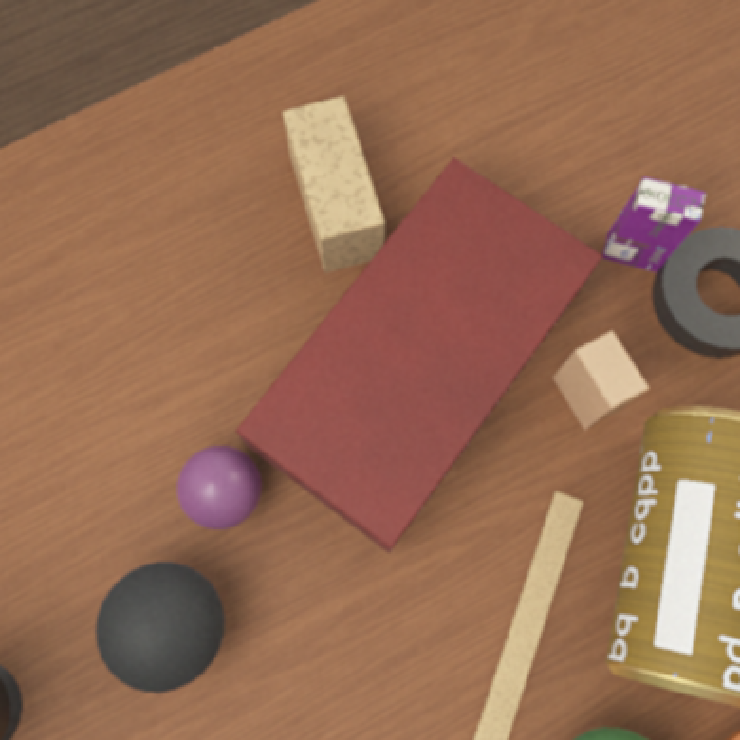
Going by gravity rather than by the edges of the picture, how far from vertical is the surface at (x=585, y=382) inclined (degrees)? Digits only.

1

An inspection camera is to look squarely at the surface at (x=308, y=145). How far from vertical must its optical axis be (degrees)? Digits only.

0

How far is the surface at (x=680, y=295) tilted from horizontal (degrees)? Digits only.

0

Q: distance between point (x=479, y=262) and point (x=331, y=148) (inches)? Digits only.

3.7

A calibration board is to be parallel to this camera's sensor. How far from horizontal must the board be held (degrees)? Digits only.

15

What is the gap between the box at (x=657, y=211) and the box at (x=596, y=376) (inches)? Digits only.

2.3

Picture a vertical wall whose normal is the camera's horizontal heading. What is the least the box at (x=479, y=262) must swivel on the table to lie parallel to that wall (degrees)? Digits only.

53

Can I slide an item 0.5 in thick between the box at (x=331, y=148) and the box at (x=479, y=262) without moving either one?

no

